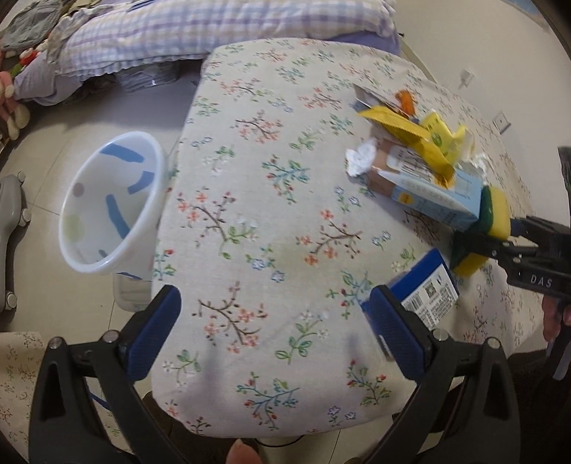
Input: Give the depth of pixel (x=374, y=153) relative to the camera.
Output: 19.9 cm.
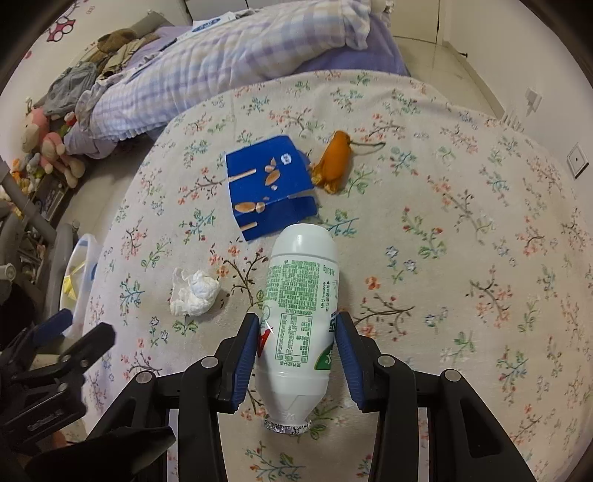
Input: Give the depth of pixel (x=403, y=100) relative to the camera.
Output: 22.3 cm.
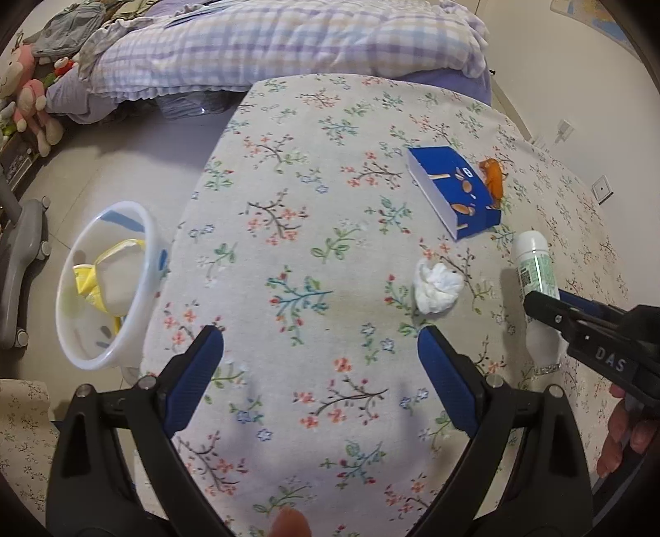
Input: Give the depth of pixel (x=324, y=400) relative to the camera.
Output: 14.8 cm.
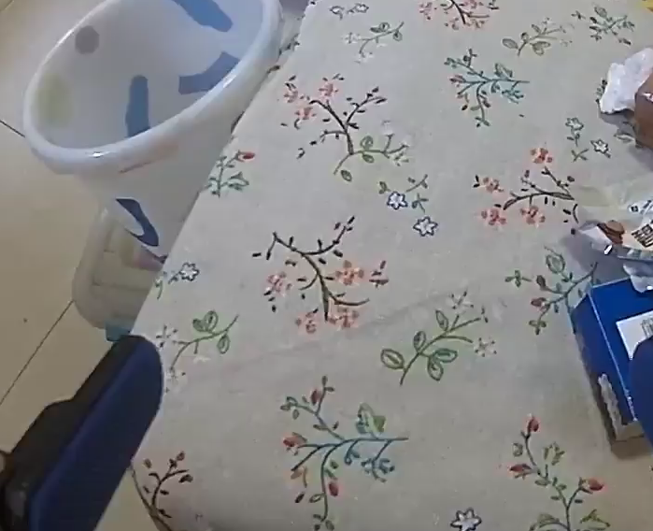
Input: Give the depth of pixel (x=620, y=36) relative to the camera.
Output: 30.4 cm.
